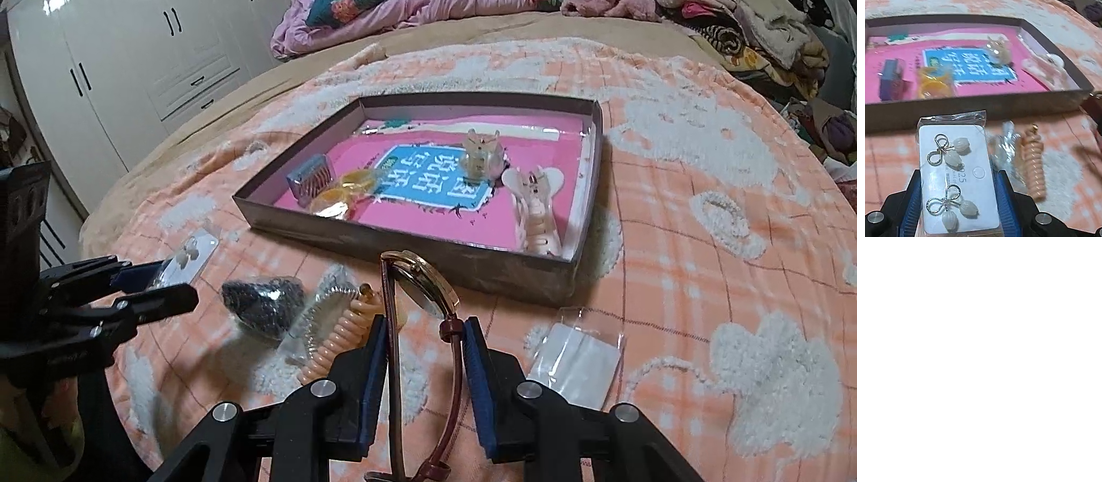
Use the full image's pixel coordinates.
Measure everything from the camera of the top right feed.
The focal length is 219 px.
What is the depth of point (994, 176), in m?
0.121
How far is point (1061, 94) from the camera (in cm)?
23.0
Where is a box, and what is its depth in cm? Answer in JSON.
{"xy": [959, 102], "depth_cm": 20.5}
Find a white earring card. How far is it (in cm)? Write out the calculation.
Location: (959, 175)
Edges: (921, 178), (992, 170)
Size in pixels = √((992 - 921)² + (178 - 170)²) = 71 px
True size ≈ 4.0 cm
Distance = focal length · true size / size in pixels = 219 · 4.0 / 71 = 12.3 cm
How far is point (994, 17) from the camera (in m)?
0.375
